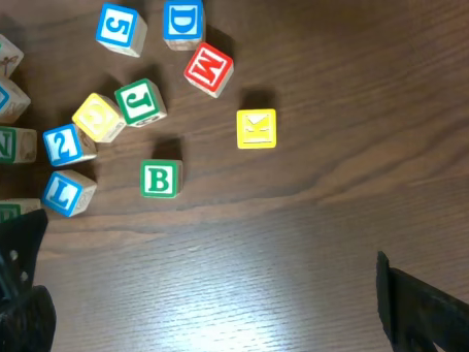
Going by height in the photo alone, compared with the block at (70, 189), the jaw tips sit lower.
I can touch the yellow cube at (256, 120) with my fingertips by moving 38mm right, 7mm up and 189mm forward.
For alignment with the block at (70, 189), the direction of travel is left.
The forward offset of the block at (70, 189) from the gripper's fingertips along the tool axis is 185mm.
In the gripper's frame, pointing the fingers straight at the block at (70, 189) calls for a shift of 117mm left and 51mm down.
